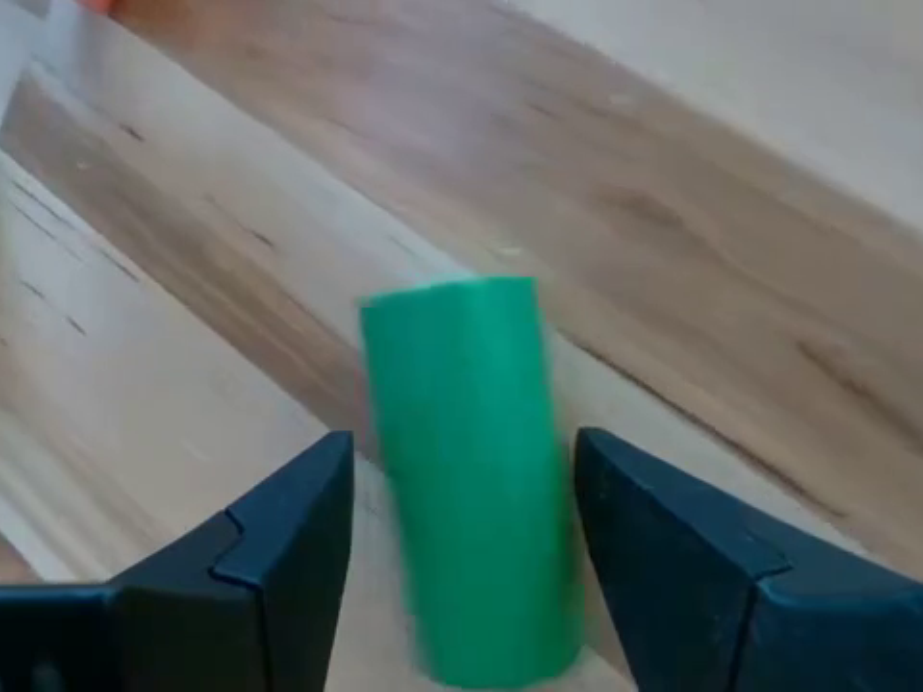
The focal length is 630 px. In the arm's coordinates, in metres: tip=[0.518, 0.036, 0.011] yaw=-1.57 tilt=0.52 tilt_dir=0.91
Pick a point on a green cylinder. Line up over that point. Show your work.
Green cylinder: at (475, 483)
Where the gripper would land: (470, 453)
Offset right in the picture: about 0.004 m
Offset up in the picture: about -0.002 m
Picture right, in the arm's axes = (cos(yaw), sin(yaw)) = (cos(-1.57), sin(-1.57)) = (0.001, -1.000)
Picture up, in the arm's axes = (-sin(yaw), cos(yaw)) = (1.000, 0.001)
Move = offset right * picture right + offset up * picture up = 0.004 * (0.001, -1.000) + (-0.002) * (1.000, 0.001) = (-0.002, -0.004) m
New position = tip + move = (0.518, 0.036) + (-0.002, -0.004) = (0.516, 0.032) m
Length of the move = sqrt((-0.002)^2 + (-0.004)^2) = 0.004 m
Already lined up (within 0.02 m)? 0.004 < 0.02, so yes
